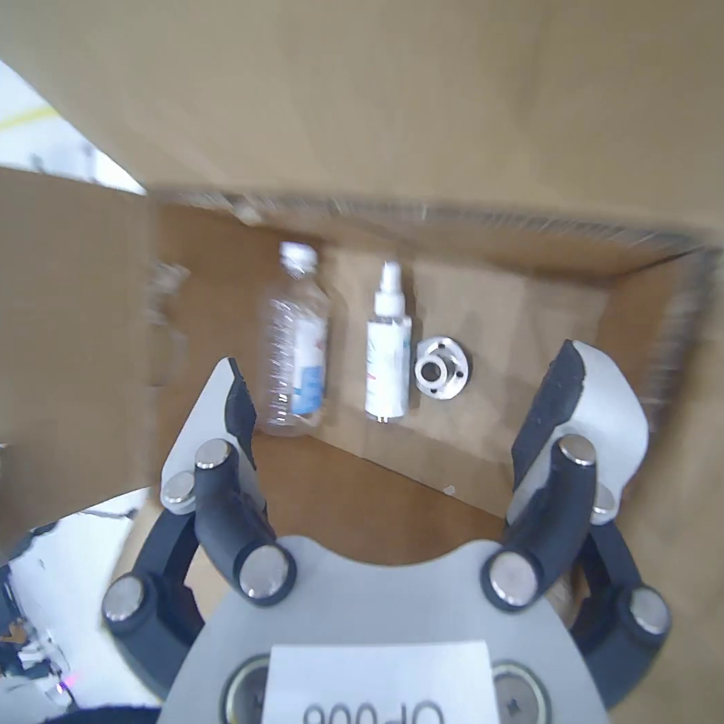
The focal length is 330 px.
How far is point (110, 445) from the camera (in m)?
0.214
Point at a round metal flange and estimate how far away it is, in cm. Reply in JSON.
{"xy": [440, 360], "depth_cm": 27.8}
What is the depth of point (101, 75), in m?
0.111
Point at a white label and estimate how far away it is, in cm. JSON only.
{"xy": [434, 682], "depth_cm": 4.4}
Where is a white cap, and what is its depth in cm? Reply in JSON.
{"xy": [389, 297], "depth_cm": 27.7}
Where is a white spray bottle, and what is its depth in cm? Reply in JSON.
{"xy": [389, 330], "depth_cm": 27.7}
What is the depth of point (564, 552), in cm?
6.1
